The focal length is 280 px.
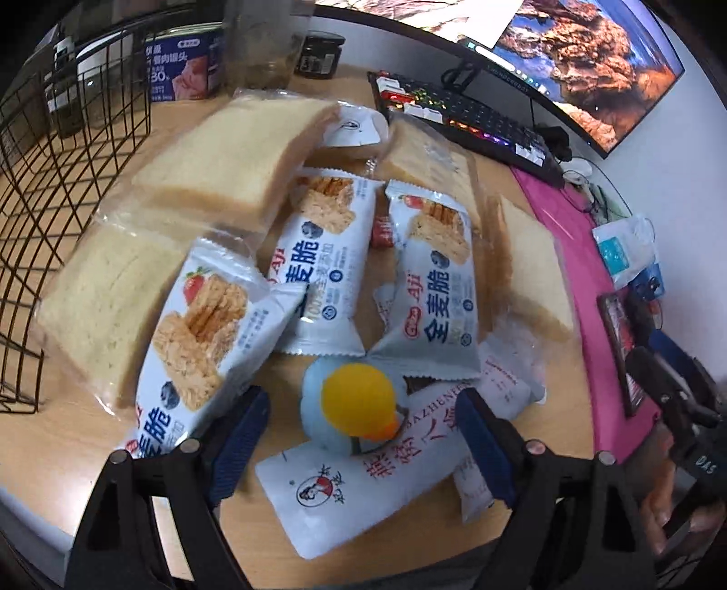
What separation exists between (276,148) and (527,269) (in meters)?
0.167

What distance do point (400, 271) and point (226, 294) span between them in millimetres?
80

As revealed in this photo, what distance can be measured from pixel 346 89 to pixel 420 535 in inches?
16.87

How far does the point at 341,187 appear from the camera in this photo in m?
0.143

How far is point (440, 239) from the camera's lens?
13.6 cm

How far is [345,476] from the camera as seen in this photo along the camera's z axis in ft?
0.332

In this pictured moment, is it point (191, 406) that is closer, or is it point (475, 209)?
point (191, 406)

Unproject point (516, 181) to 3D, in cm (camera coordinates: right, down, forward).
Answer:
(20.0, -16.4, 28.9)

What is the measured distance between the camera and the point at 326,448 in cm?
10.4

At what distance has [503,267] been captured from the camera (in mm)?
160

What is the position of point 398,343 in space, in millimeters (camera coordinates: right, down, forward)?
(17, 15, 118)

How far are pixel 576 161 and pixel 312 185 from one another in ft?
1.749

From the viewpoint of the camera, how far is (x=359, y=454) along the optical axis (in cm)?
10.5

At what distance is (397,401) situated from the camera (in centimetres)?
10.3

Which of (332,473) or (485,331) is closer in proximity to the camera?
(332,473)

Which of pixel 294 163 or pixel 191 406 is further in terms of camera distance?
pixel 294 163

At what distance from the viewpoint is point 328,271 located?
0.409 ft

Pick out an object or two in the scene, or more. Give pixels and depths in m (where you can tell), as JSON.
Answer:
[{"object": "yellow-capped pale blue toy", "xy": [355, 408], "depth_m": 0.096}, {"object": "black wire basket", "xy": [58, 191]}]
